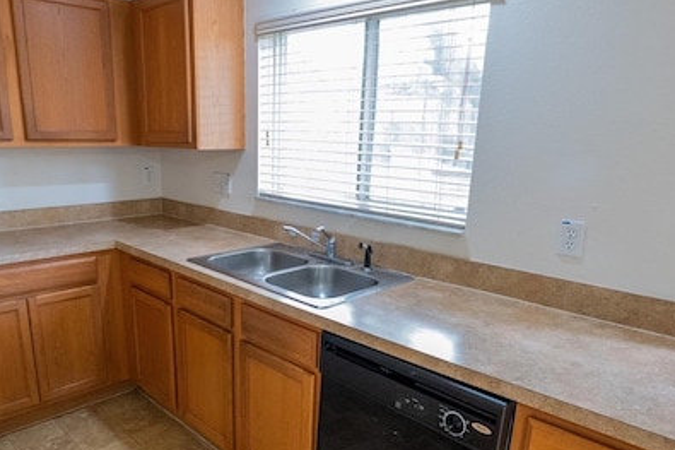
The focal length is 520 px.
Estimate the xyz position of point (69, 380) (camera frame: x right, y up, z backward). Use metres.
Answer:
(-1.39, -0.80, -2.48)

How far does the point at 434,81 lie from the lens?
6.66 feet

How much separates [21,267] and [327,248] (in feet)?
4.67

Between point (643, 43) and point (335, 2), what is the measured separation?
1.17 meters

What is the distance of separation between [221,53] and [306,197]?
83 cm

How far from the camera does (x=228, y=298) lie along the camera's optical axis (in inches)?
78.5

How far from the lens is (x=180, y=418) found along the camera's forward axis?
7.97 feet

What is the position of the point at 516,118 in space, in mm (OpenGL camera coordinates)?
(585, 342, -1827)

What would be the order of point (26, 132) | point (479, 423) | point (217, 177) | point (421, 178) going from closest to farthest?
point (479, 423) < point (421, 178) < point (26, 132) < point (217, 177)

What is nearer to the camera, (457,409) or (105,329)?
(457,409)

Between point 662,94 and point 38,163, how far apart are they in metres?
2.86

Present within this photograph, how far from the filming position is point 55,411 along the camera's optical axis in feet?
8.17

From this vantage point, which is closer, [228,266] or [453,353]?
[453,353]

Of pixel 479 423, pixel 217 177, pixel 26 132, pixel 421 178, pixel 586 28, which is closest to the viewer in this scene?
pixel 479 423

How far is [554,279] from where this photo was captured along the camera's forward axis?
1781 millimetres

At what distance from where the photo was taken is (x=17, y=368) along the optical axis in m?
2.28

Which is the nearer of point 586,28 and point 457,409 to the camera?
point 457,409

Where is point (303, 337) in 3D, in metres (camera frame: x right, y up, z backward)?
(-0.12, -0.39, -1.74)

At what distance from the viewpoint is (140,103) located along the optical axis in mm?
2869

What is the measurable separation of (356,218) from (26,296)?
159 centimetres

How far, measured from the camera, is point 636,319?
1637mm

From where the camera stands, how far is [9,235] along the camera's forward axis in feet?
8.48

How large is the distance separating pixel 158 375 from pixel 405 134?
1680 millimetres
